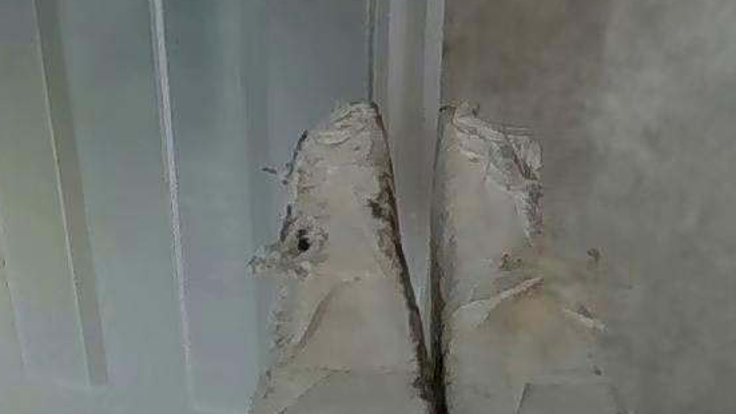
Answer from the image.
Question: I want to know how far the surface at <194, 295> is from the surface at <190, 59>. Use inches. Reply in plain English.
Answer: Estimated: 2.8 inches.

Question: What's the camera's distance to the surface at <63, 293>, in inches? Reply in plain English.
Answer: About 9.9 inches.

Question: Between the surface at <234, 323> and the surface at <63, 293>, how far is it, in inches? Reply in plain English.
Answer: Roughly 2.1 inches in a straight line.

